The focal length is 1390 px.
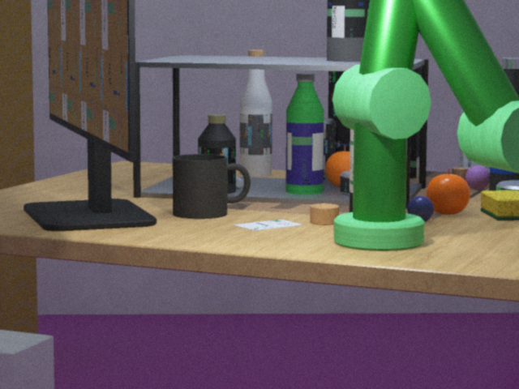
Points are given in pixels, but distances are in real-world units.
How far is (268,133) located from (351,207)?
0.49 metres

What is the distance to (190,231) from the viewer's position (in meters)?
2.00

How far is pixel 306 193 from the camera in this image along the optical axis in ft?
7.52

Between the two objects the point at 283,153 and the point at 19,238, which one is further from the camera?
the point at 283,153

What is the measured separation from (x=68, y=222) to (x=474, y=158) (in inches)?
23.16

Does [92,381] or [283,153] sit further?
[283,153]

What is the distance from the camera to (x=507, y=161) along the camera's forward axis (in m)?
1.80

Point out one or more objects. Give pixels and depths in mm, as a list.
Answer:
- cylinder (323,214): 2049 mm
- card (268,224): 2048 mm

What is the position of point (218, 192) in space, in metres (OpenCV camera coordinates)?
(-0.062, -0.003, 2.107)

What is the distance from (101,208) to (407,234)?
1.620ft

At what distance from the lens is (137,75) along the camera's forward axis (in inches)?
89.55

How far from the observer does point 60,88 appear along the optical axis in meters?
2.26

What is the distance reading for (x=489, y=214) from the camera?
213.5 cm

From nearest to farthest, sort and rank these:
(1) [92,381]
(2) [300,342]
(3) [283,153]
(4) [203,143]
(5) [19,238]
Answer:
(5) [19,238] < (4) [203,143] < (1) [92,381] < (2) [300,342] < (3) [283,153]

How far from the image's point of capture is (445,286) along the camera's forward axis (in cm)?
172.4

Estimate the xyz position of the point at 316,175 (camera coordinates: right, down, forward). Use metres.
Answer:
(0.094, -0.031, 2.294)

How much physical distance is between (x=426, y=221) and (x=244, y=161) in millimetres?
568

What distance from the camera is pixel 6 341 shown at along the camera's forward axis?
11.765 feet
